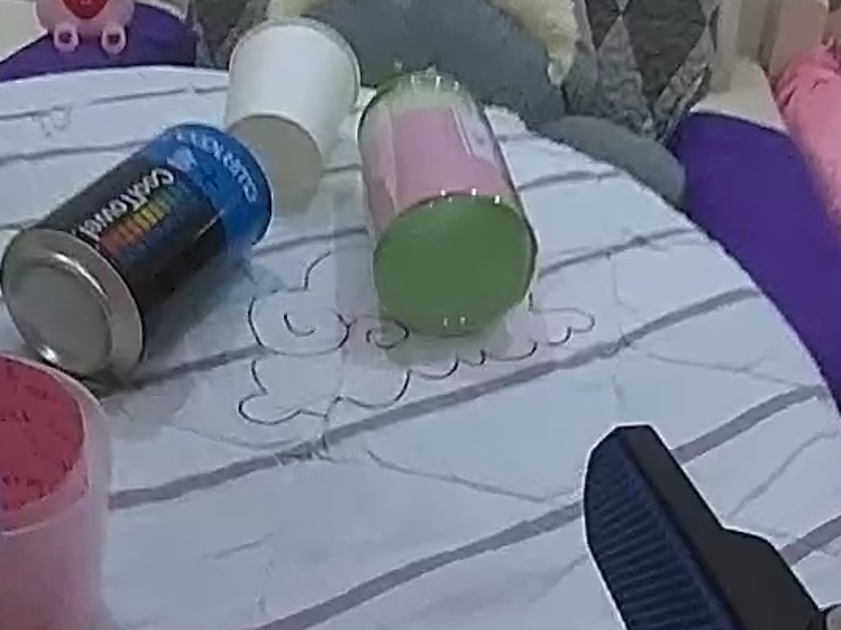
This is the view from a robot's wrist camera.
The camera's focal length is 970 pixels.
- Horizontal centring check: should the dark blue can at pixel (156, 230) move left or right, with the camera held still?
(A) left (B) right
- B
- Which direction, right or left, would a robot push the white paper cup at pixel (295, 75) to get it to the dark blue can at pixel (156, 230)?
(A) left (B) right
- A
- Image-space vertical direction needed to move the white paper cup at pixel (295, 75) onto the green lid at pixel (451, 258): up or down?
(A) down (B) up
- A
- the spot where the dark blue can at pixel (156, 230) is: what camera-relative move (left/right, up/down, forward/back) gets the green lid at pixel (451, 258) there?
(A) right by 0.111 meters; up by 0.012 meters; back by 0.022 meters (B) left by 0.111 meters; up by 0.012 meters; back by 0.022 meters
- B
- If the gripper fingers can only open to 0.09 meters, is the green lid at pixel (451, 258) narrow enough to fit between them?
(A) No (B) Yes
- B
